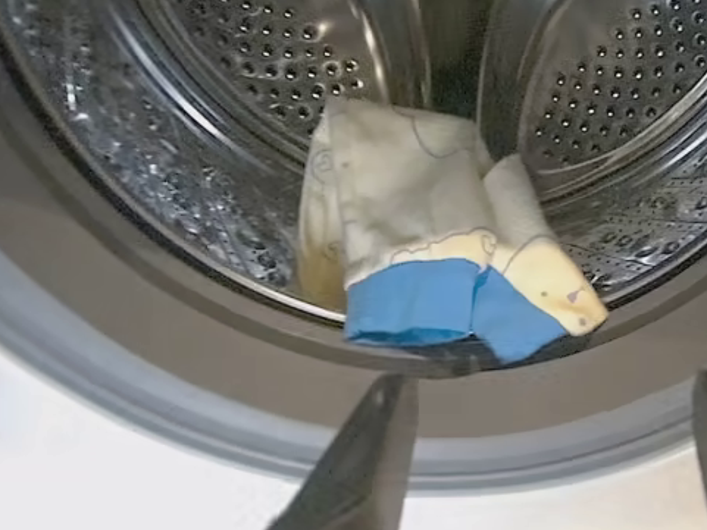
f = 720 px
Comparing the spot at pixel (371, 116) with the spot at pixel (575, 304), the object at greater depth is the spot at pixel (371, 116).
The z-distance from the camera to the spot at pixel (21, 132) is 11.4 inches.
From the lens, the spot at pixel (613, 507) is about 10.7 inches away.
